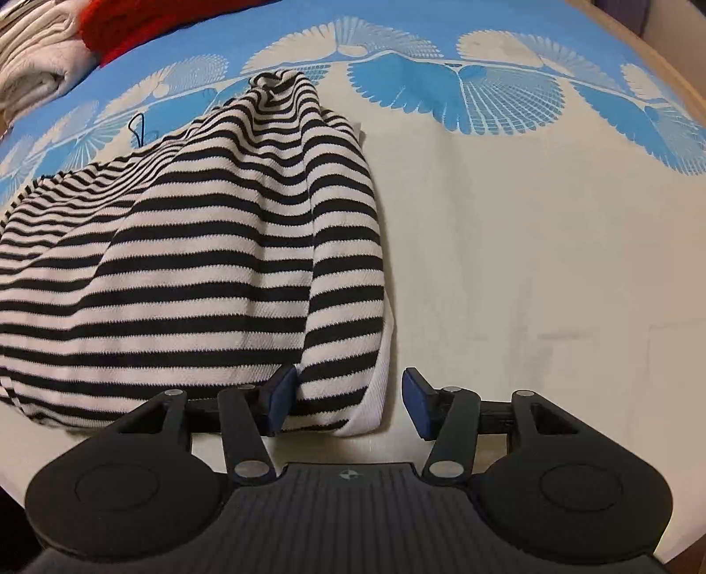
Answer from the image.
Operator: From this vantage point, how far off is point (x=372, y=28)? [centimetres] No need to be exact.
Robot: about 38cm
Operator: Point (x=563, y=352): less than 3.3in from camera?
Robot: no
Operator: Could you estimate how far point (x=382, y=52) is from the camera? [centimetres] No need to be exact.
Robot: about 34cm
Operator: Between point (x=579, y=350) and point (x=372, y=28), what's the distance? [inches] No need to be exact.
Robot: about 20in
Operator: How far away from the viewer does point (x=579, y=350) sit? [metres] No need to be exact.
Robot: about 0.17m
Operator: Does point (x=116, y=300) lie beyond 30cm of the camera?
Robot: no
